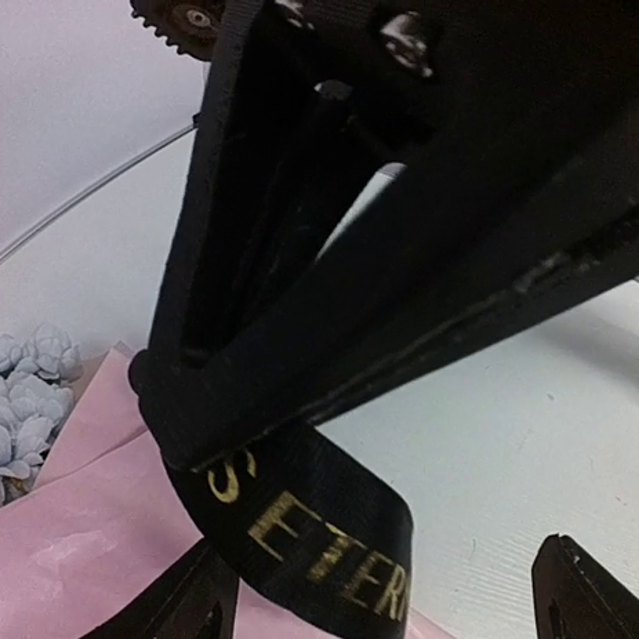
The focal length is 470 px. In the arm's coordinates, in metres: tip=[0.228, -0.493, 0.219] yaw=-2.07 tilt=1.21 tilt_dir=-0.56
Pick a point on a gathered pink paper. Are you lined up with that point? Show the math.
Gathered pink paper: pixel (58, 559)
Where the gripper would land if lowered straight down: (392, 560)
Gap right in the picture ~ -0.165 m
Gap up in the picture ~ 0.012 m
Picture right, in the arm's axes = (cos(yaw), sin(yaw)) = (cos(-2.07), sin(-2.07)) = (-0.479, -0.878)
Picture up, in the arm's axes = (-sin(yaw), cos(yaw)) = (0.878, -0.479)
Move = gap right * picture right + gap up * picture up = -0.165 * (-0.479, -0.878) + 0.012 * (0.878, -0.479) = (0.090, 0.139) m
Goal = tip + move = (0.228, -0.493) + (0.090, 0.139) = (0.318, -0.354) m
Distance to move = sqrt(0.090**2 + 0.139**2) = 0.166 m
Lined up (within 0.02 m)? 0.166 >= 0.02, so no
